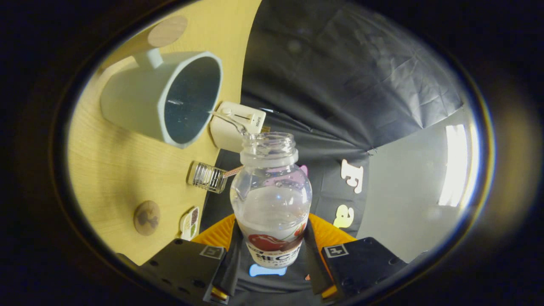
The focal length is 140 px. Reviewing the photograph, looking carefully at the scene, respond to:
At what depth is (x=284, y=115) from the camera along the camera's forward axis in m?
1.177

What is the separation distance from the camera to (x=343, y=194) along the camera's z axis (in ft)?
3.493

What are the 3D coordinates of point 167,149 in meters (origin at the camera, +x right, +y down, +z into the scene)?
(-0.232, -0.023, 0.234)

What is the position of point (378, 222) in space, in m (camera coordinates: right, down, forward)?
(1.167, 0.831, 1.087)

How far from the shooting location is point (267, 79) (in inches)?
32.08

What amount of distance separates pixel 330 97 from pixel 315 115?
0.819 feet

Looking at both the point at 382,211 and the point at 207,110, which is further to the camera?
the point at 382,211

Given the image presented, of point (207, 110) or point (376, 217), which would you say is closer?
point (207, 110)

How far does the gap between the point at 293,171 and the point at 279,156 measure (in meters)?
0.018

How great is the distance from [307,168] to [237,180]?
98.5 cm

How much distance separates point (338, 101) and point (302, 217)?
3.447 ft

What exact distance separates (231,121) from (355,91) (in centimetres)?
86.3

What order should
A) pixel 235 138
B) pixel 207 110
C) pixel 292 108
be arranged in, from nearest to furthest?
pixel 207 110, pixel 235 138, pixel 292 108

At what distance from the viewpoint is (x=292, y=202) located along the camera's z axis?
9.0 centimetres

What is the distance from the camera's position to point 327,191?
40.00 inches

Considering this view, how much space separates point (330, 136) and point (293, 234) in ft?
4.428

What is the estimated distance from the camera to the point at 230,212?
0.739m

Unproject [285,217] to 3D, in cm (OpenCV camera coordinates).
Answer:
(0.7, 4.7, 8.8)

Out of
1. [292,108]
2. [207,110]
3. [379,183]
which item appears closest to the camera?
[207,110]

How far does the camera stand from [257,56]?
2.052 feet

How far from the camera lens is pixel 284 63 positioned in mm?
668

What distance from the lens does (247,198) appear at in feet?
0.299

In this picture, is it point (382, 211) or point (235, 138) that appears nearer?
point (235, 138)
